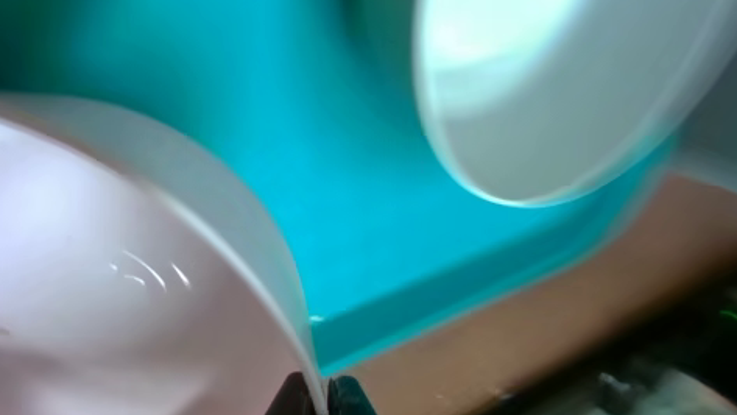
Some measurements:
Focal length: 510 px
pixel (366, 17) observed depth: 15.6 centimeters
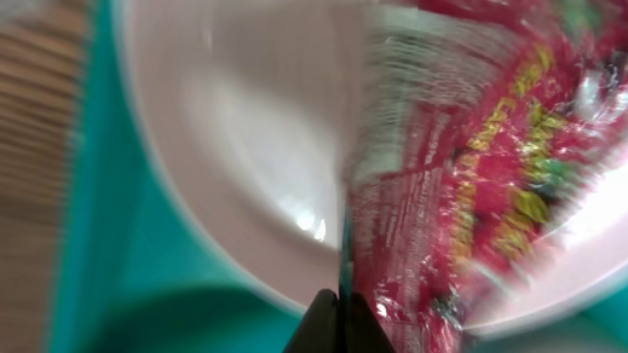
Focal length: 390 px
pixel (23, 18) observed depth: 11.6 centimeters
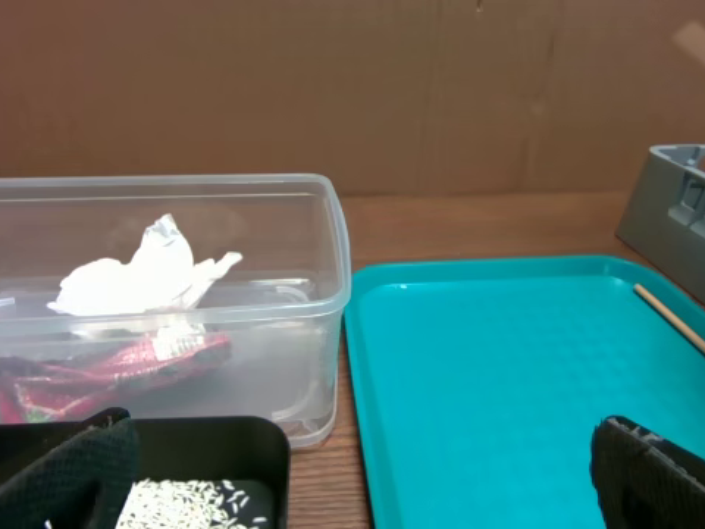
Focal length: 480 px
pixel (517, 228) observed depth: 55.9 centimeters
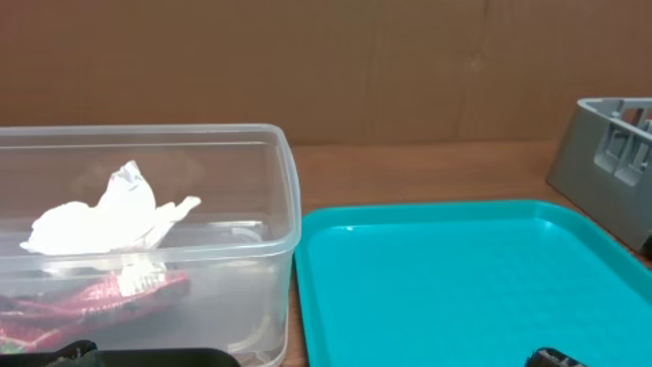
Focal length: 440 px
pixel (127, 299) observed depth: 24.1 centimeters
